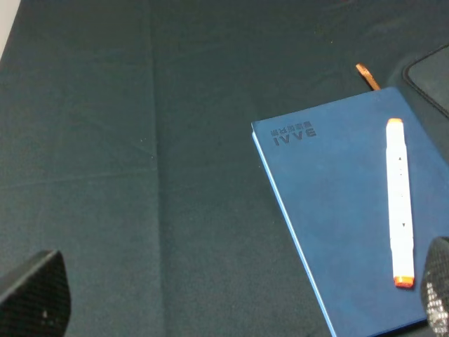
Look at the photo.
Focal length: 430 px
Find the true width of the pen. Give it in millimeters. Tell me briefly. 19mm wide.
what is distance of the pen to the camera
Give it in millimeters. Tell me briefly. It's about 376mm away.
